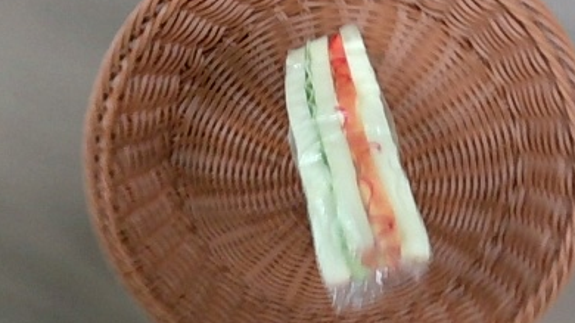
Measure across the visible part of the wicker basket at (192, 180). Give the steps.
Actual size ≈ 28.8 cm
Edges: (131, 290), (554, 21)
Size in pixels = sqrt((554 - 131)^2 + (290 - 21)^2) = 501 px
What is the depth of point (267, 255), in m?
0.381
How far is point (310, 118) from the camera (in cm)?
29.8
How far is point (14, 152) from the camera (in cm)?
38.4
